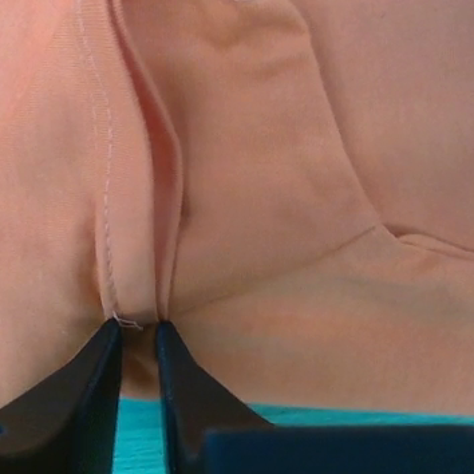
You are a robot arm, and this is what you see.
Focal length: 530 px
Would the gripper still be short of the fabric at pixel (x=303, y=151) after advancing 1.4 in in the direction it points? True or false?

false

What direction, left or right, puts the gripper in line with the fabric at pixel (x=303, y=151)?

Right, I think.

